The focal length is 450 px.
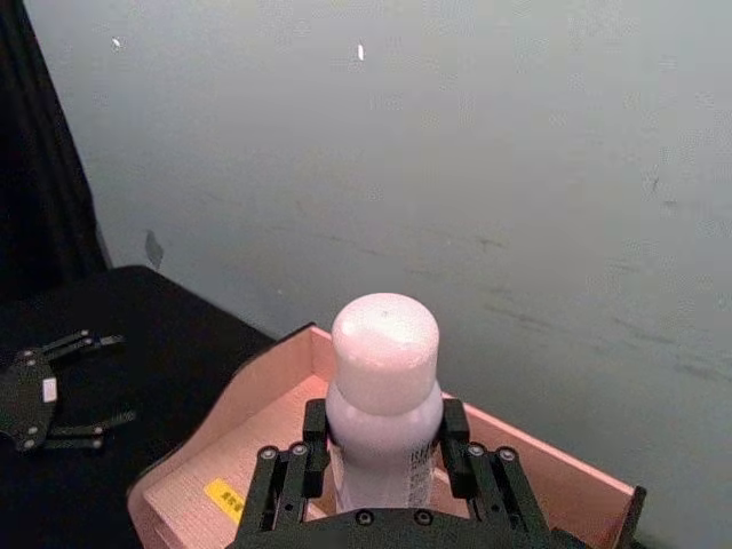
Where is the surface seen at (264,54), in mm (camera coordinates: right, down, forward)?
(-98, -219, 445)

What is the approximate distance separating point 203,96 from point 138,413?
376mm

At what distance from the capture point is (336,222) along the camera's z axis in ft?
1.55

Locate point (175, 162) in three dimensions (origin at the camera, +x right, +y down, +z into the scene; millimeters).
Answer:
(-266, -159, 637)

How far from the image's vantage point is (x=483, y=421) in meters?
0.31

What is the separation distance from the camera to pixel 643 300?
308mm

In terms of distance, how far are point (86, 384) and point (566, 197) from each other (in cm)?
56.7

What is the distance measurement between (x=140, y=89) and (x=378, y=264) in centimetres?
44.0

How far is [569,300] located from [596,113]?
0.14 meters

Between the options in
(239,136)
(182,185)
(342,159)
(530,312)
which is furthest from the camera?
(182,185)

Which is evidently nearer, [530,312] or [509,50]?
[509,50]

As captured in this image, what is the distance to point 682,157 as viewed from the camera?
26.4 cm

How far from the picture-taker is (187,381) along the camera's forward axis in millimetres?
554

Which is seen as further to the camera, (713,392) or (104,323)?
(104,323)

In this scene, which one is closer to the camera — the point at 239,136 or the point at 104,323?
the point at 239,136

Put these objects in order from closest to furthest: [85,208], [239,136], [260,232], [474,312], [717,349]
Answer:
[717,349] → [474,312] → [239,136] → [260,232] → [85,208]

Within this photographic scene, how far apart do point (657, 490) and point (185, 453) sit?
37.1cm

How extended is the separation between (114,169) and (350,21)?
58.3 centimetres

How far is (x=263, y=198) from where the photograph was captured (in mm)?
538

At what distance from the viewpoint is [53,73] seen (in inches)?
30.91

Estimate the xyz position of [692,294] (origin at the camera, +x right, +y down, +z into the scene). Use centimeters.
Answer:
(21.2, 1.3, 28.8)

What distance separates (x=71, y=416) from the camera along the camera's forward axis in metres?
0.50

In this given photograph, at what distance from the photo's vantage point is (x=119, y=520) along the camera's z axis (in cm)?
38.8
